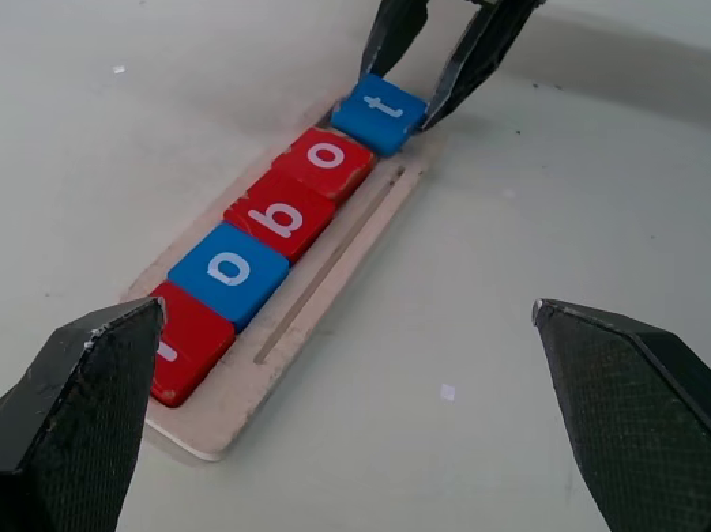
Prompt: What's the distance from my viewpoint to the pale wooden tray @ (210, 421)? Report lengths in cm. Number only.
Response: 16.3

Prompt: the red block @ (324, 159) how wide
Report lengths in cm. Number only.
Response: 3.3

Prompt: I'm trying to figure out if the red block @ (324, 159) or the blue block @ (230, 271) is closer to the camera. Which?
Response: blue block

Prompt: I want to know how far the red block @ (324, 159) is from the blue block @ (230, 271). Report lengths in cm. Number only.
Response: 6.5

